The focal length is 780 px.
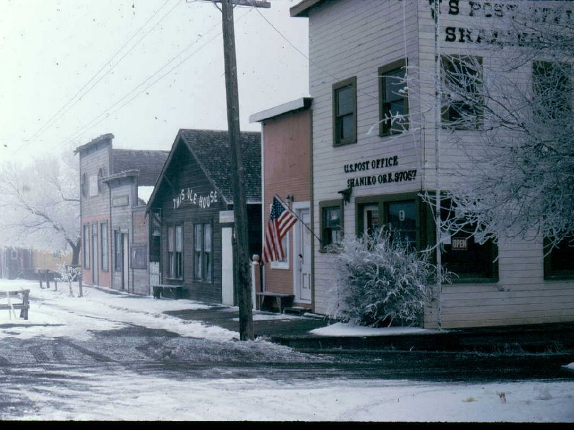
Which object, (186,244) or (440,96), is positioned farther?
(186,244)

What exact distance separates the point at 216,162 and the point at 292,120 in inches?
207

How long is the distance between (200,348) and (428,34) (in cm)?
795

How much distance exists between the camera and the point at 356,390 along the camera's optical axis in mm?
10285

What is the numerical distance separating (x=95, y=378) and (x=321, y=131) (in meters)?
10.6

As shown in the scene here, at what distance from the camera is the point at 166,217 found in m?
31.7

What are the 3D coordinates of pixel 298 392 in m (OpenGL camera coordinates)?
(0.15, -2.31, -10.12)

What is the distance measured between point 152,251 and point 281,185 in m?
11.3

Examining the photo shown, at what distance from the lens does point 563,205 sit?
982 centimetres

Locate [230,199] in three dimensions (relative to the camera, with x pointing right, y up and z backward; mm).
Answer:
(-1792, 508, -24715)

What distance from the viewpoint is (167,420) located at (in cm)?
846

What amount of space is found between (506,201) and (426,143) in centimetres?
598

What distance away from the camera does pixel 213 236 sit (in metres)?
26.6

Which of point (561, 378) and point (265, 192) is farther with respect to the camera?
point (265, 192)

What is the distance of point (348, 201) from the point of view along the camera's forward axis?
18.9 m

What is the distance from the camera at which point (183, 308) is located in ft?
80.2

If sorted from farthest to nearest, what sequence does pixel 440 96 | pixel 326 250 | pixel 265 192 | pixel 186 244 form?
pixel 186 244, pixel 265 192, pixel 326 250, pixel 440 96

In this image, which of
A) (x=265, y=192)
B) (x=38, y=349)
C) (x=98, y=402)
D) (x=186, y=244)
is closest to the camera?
(x=98, y=402)

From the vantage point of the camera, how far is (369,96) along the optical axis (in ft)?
59.5

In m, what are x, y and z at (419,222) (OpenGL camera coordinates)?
(2.78, -0.15, -16.31)

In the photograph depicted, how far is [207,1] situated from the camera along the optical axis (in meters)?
16.7

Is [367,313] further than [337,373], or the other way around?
[367,313]

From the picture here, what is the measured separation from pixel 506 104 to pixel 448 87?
1.27 meters
